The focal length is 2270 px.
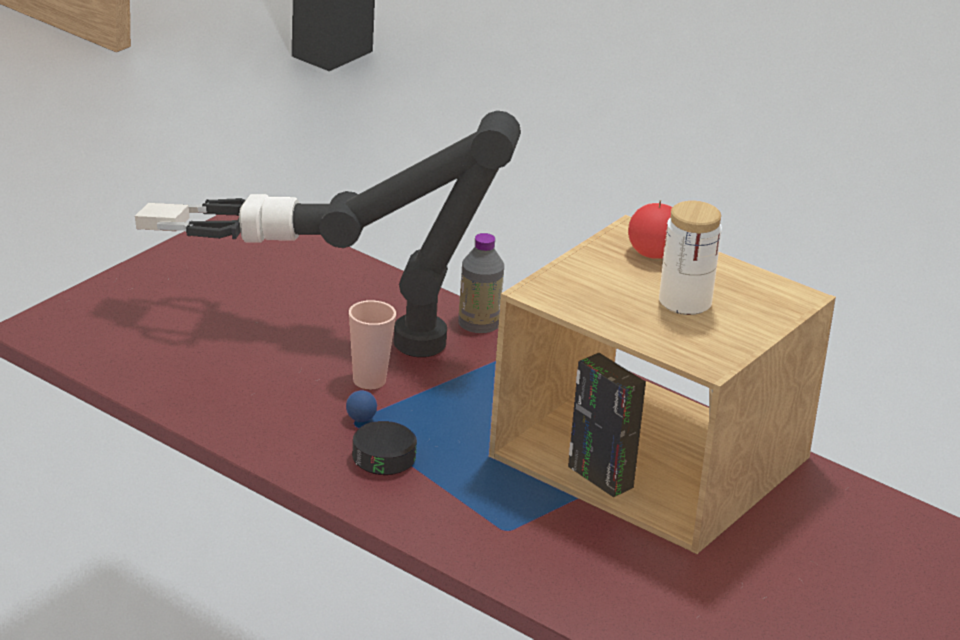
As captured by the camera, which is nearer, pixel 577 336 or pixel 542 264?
pixel 577 336

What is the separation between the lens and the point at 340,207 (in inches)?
124.84

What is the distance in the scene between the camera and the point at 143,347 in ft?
10.59

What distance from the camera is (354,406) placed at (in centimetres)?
307.1

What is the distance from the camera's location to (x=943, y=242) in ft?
17.38

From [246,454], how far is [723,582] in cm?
65.7

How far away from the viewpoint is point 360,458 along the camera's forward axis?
298.8 centimetres

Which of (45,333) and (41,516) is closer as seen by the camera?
(45,333)

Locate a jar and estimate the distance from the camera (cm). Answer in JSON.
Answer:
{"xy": [690, 257], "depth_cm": 284.7}

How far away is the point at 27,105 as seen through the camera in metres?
5.62

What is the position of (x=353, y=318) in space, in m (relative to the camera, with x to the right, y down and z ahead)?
(-0.174, -0.002, 3.115)

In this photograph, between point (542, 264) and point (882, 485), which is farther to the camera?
point (542, 264)

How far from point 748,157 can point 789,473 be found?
2.65 metres

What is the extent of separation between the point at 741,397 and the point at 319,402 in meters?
0.63

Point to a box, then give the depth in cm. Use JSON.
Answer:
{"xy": [606, 424], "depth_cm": 292.7}

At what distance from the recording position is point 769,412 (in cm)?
291.4

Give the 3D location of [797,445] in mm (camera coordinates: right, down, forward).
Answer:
(425, 168, 3037)

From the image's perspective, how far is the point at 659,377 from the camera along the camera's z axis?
4.71 meters

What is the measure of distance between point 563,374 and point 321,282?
1.574ft
